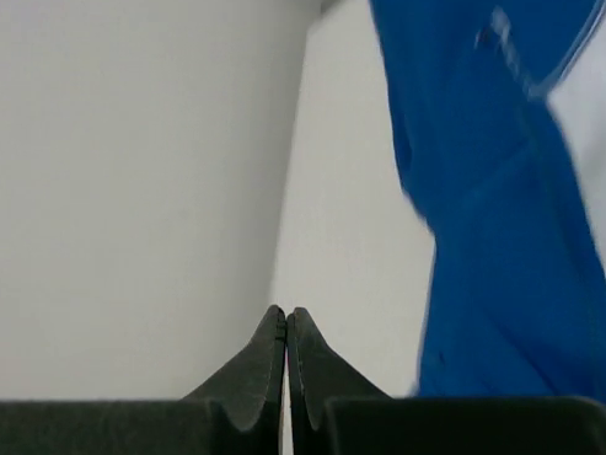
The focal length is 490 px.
> Pixel (288,12) and pixel (468,159): which one is nearer to the camera?
Pixel (468,159).
> Pixel (527,46) and pixel (47,256): which one is nearer to the camera?
Pixel (527,46).
> Pixel (188,46) and pixel (314,352): which one is nearer to the camera?
Pixel (314,352).
> Distance, pixel (188,46) to pixel (527,46) in inches?
23.0 inches.
> Give me the range from the camera to pixel (176,376). [inches]
30.7 inches.
> How much is the distance from pixel (47,256) to pixel (288,12) in inches?
22.3 inches.
